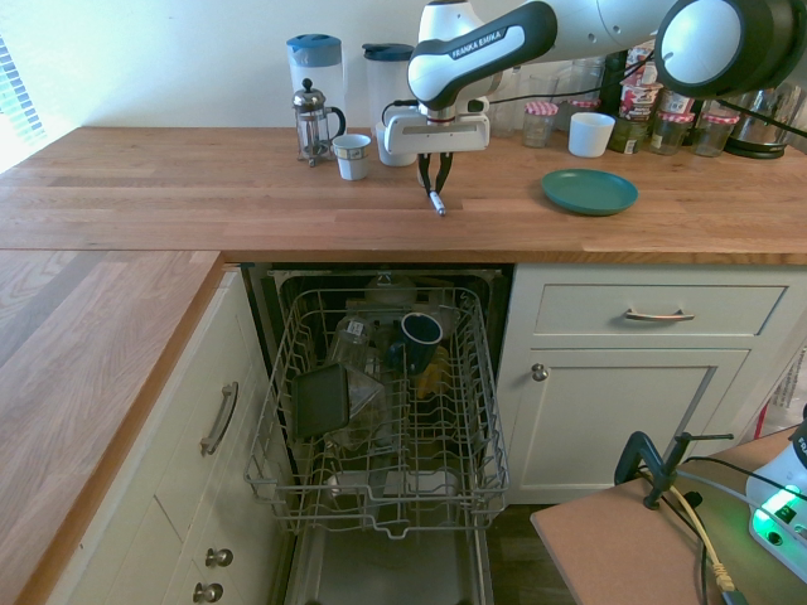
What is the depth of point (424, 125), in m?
0.916
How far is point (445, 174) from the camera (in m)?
0.995
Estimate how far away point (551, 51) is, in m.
0.615
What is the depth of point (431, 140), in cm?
93.5
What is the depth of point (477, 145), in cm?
95.6
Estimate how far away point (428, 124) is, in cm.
91.3
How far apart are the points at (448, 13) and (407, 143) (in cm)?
22.6
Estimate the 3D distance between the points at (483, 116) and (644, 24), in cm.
38.2
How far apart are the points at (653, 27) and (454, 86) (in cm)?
25.9
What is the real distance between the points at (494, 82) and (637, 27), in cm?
25.3
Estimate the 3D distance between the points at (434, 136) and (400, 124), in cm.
7.0
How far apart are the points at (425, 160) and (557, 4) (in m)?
0.412
